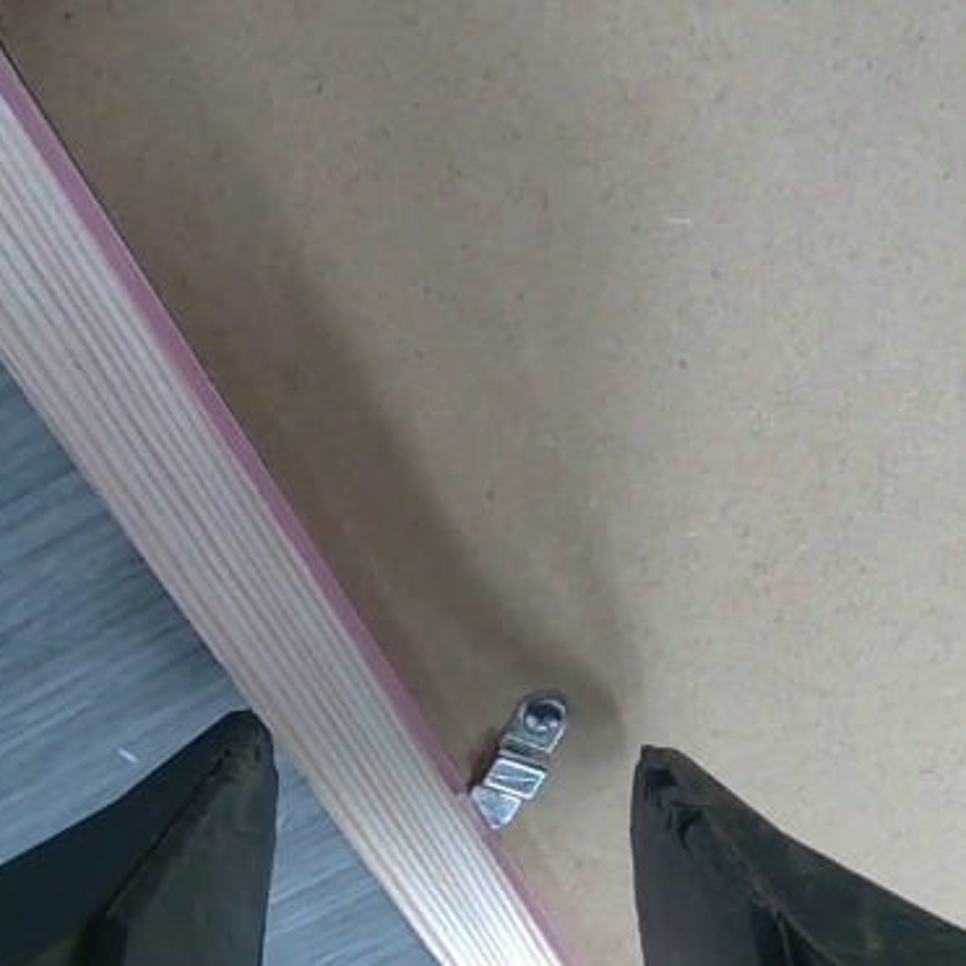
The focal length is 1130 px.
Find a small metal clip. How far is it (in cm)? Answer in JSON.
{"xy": [540, 722], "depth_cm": 16.5}
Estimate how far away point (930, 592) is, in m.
0.17
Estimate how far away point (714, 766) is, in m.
0.17
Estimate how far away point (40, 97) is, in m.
0.12
